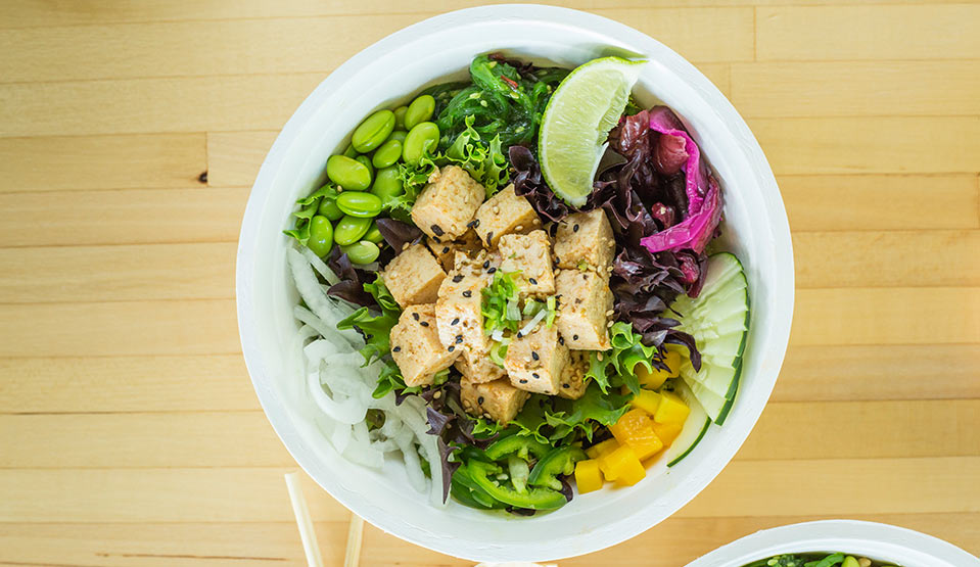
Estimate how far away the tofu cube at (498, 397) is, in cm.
58.7
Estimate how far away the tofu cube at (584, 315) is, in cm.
57.3
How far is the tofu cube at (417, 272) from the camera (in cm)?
58.7
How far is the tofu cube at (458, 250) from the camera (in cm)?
59.4
